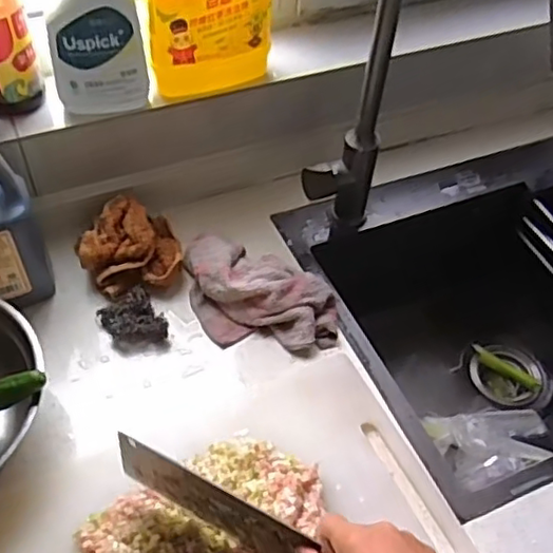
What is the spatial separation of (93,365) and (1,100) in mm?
323

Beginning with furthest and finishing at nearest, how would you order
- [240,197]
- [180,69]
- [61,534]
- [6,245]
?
1. [240,197]
2. [180,69]
3. [6,245]
4. [61,534]

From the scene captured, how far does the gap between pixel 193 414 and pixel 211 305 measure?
5.95 inches

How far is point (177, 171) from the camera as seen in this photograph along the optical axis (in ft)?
3.25

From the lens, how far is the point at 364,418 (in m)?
0.71

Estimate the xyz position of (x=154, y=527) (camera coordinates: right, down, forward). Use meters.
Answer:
(-0.113, 0.233, 0.586)

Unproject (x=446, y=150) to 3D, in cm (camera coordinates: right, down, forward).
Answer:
(27.7, -20.2, 109.1)

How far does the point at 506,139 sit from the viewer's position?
3.645ft

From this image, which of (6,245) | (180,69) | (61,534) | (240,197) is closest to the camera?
(61,534)

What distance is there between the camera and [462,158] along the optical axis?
3.538 feet

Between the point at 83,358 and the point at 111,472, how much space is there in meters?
0.15

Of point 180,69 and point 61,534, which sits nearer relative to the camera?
point 61,534

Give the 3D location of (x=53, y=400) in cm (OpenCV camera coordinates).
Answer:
(-24.9, 13.9, 71.2)

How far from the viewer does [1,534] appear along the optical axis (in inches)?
23.86

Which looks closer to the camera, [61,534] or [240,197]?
[61,534]

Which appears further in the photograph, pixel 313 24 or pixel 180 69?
pixel 313 24

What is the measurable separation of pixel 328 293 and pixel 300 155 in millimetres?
271

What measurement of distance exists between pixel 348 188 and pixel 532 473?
41.1 cm

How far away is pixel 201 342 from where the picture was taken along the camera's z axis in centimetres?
76.8

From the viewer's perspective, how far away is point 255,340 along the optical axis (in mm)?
775

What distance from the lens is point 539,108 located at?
1.20 meters

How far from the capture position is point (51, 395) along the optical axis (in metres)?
0.72

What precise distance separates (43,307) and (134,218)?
0.515 ft
